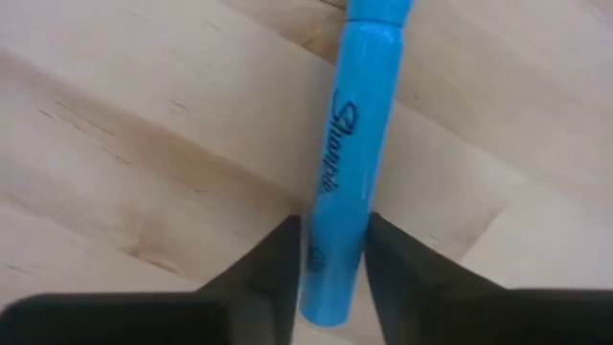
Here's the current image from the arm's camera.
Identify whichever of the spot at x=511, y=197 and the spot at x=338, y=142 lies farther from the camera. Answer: spot at x=511, y=197
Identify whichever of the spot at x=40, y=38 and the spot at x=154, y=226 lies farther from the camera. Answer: spot at x=154, y=226
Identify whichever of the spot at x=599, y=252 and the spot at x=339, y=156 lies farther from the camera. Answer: spot at x=599, y=252
